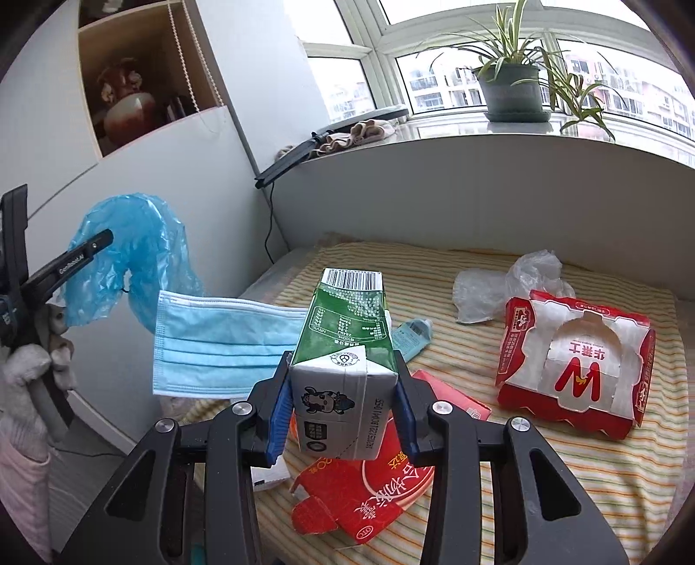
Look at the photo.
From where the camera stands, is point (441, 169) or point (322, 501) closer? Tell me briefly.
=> Point (322, 501) is in front.
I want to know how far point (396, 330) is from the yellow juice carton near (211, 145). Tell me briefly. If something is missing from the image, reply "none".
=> none
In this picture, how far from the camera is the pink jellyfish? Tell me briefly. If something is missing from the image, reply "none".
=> none
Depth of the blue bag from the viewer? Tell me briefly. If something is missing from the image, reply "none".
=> 0.223 meters or so.
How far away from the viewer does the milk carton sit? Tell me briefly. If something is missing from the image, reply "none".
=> 0.094 meters, roughly.
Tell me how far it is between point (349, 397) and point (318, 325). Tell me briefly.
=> About 0.033 meters.
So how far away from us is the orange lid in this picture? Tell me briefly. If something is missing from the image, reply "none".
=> none
